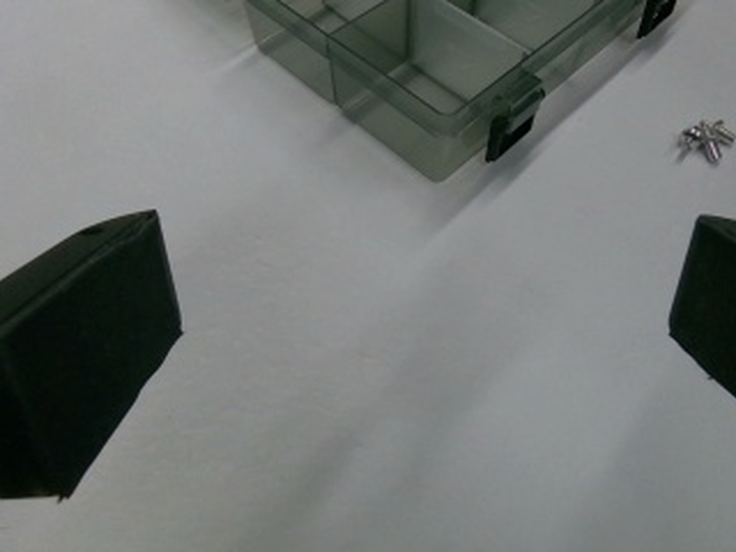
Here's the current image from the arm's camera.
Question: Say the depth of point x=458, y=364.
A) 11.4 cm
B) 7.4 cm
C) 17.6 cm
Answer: C

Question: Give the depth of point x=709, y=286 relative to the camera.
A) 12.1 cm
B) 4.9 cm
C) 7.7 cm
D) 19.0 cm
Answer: C

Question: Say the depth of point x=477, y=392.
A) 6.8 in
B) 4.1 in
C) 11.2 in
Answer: A

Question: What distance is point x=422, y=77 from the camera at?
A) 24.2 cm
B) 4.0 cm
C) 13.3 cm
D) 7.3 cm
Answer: A

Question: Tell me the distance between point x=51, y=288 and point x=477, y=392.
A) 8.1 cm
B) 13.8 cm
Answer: B

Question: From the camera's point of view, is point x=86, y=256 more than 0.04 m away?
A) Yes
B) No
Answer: A

